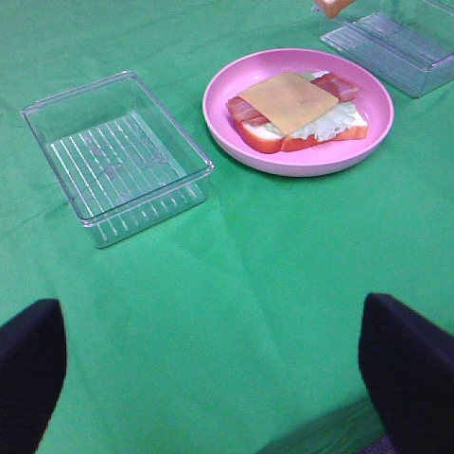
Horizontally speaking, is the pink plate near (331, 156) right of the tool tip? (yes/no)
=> yes
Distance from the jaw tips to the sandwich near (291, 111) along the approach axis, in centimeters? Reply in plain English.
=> Looks like 41.3 cm.
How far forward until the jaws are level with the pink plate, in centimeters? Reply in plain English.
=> 38.6 cm from the fingertips.
